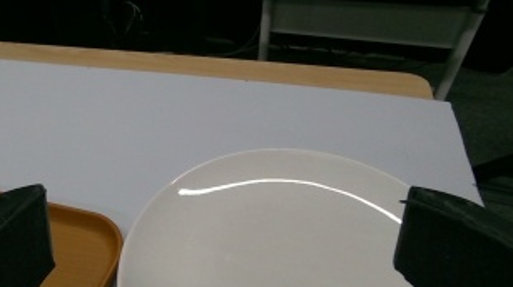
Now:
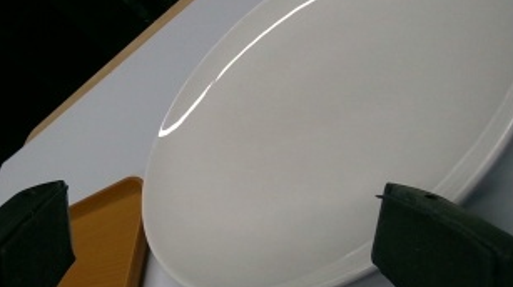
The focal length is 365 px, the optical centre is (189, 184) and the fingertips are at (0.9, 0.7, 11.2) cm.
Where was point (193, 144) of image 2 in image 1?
[200, 220]
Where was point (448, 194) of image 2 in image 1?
out of view
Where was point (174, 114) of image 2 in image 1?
[193, 178]
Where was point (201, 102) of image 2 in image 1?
[229, 189]
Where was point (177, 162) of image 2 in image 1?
[177, 228]
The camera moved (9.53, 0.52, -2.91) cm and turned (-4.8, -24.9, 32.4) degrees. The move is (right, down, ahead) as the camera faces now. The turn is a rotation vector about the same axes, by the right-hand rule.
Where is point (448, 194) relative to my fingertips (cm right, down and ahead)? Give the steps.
Match in image 1: out of view, so can't triangulate
Depth ~ 10.9 cm
Right of the camera = (x - centre x) * depth / focal length = (448 - 189) * 10.9 / 365 = 7.7 cm
Down from the camera = (y - centre y) * depth / focal length = (194 - 184) * 10.9 / 365 = 0.3 cm
Offset = (right, down, depth) - fingertips = (7.7, 0.3, 10.9) - (0.9, 0.7, 11.2) = (6.8, -0.4, -0.3) cm
Is that point where the fingertips would close? no
